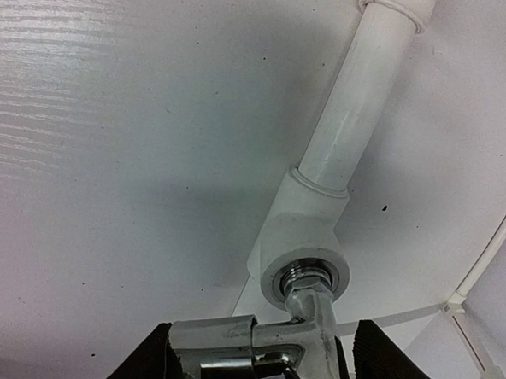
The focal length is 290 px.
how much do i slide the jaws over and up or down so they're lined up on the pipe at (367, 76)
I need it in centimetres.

Right by 4 centimetres, up by 8 centimetres.

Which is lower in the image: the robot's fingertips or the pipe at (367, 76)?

The robot's fingertips.

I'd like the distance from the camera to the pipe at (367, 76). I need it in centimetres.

Roughly 12 centimetres.

